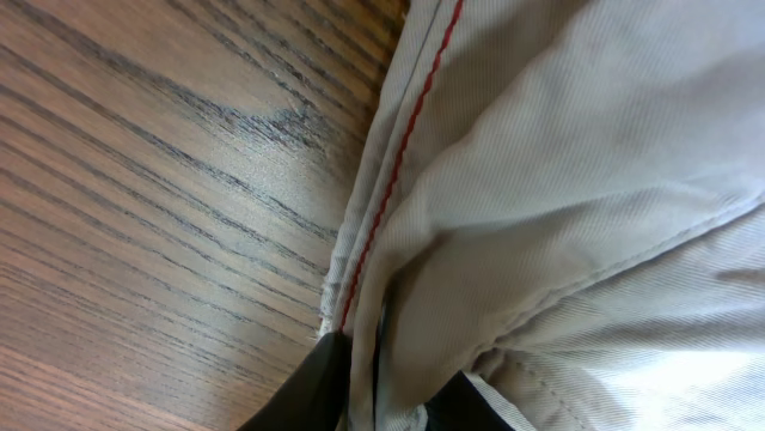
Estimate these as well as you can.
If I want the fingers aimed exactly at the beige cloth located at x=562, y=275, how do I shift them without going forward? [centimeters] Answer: right 4.1; up 2.2
